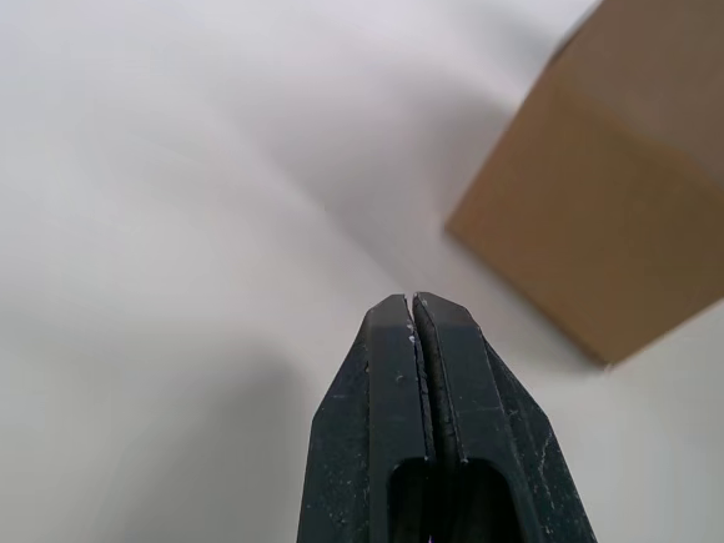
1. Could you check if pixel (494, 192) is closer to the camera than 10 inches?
yes
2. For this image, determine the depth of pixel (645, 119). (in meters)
0.095 meters
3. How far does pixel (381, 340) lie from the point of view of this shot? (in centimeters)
7.2 centimeters
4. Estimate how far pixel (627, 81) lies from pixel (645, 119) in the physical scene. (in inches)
0.3 inches
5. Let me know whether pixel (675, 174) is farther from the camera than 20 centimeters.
no
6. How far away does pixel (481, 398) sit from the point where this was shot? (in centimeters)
6.2 centimeters
